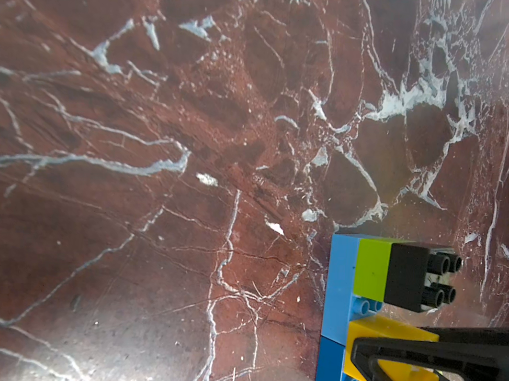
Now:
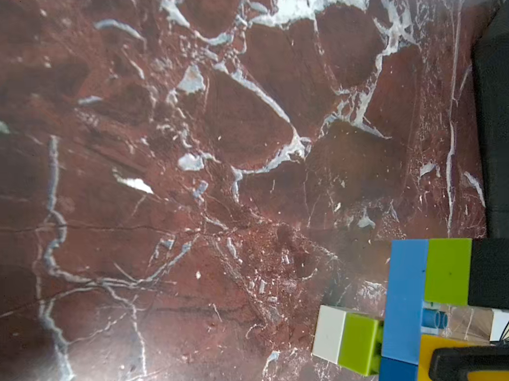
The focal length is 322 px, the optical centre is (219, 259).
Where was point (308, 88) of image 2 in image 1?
[392, 166]
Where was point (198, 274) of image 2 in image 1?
[298, 298]
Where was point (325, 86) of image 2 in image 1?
[404, 165]
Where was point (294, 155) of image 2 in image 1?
[375, 216]
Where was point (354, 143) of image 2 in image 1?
[418, 211]
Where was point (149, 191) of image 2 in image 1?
[281, 233]
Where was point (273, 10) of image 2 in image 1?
[379, 109]
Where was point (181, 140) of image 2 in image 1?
[306, 199]
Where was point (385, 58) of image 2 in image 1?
[451, 145]
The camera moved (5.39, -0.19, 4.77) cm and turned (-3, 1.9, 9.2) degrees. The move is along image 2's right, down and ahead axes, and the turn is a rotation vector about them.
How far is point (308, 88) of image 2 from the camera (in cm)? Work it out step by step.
Match in image 1: (392, 166)
Lens distortion: small, but non-square pixels can throw off triangulation
Estimated depth ≈ 18.4 cm
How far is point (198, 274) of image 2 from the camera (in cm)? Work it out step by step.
Match in image 1: (298, 298)
Lens distortion: small
With the camera's turn undone = (298, 298) rotated by (3, -1.9, -9.2) degrees = (290, 269)
Parallax in x = 290 − 198 = 92 px
Pixels from centre = 290 − 219 = 71 px
Depth = (focal length × move right − pixels from centre × move ahead) ÷ parallax = (322 × 5.39 − 71 × 4.77) ÷ 92 = (1735.58 − 338.67) ÷ 92 = 1396.91 ÷ 92 = 15.2 cm
